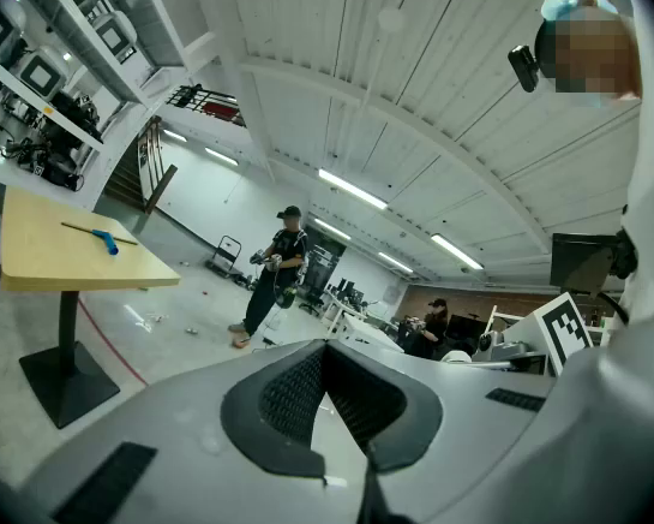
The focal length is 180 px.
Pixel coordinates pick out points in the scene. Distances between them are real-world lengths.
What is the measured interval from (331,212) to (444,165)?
11.575 feet

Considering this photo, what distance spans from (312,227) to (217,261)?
2.59 meters

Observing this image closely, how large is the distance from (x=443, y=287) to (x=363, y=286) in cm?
245.3

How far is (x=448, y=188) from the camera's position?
7.058 feet

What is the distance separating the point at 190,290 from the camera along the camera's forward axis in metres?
2.13

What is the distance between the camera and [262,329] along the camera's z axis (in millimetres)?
2391

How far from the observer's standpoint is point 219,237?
436.2 cm

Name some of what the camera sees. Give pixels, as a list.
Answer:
- squeegee (103, 233)

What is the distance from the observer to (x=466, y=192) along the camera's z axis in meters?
2.03

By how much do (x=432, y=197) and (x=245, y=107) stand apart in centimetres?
318.3

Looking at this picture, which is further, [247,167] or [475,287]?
[247,167]

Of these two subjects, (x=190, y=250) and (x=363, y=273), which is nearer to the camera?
(x=190, y=250)

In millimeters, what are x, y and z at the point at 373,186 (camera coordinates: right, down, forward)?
(853, -1349, 3089)

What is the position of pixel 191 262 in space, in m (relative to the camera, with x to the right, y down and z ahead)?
(-2.666, 0.040, 3.089)

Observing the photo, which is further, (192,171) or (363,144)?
(192,171)

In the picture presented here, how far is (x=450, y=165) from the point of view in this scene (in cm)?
178.9

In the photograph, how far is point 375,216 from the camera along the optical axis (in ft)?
13.40

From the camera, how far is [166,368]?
0.86 meters
